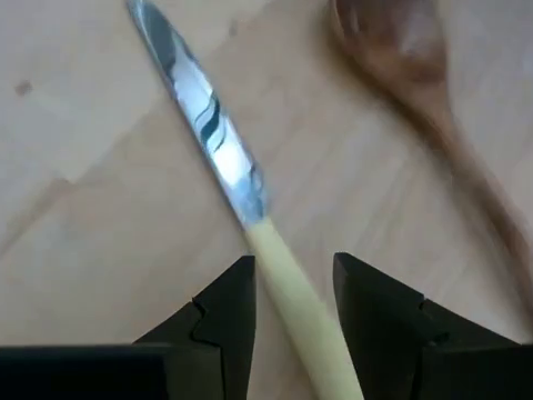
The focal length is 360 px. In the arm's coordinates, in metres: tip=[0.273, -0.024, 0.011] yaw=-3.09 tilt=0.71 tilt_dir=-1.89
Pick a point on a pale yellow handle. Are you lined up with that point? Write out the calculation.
Pale yellow handle: at (284, 271)
Spot straight below the gripper: (268, 274)
Gap right in the picture: about 0.006 m
Gap up in the picture: about 0.002 m
Picture right, in the arm's axes = (cos(yaw), sin(yaw)) = (cos(-3.09), sin(-3.09)) = (-0.999, -0.052)
Picture up, in the arm's axes = (-sin(yaw), cos(yaw)) = (0.052, -0.999)
Move = gap right * picture right + gap up * picture up = 0.006 * (-0.999, -0.052) + 0.002 * (0.052, -0.999) = (-0.006, -0.002) m
Target = tip + move = (0.273, -0.024) + (-0.006, -0.002) = (0.267, -0.026) m
Distance to move = sqrt((-0.006)^2 + (-0.002)^2) = 0.006 m
Lined up (within 0.02 m)? 0.006 < 0.02, so yes
